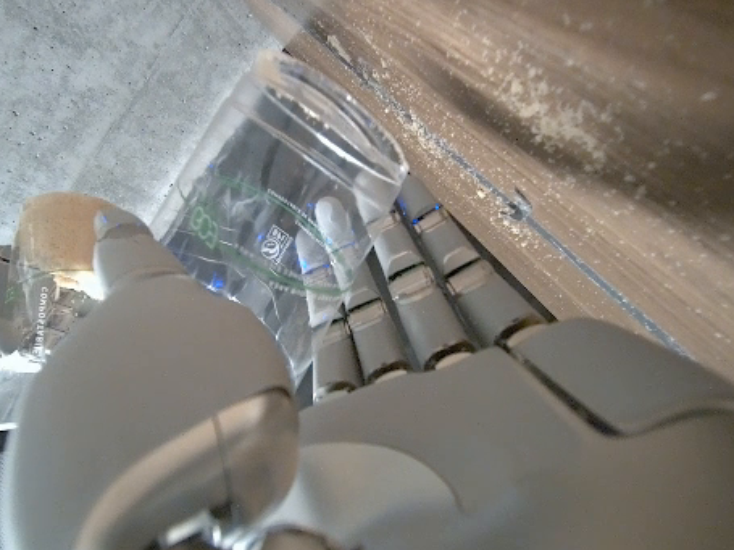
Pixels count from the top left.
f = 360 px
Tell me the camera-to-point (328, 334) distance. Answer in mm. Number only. 113
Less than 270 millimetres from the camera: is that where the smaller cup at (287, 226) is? yes
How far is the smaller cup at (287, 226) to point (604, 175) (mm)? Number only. 109
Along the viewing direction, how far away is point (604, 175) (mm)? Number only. 133
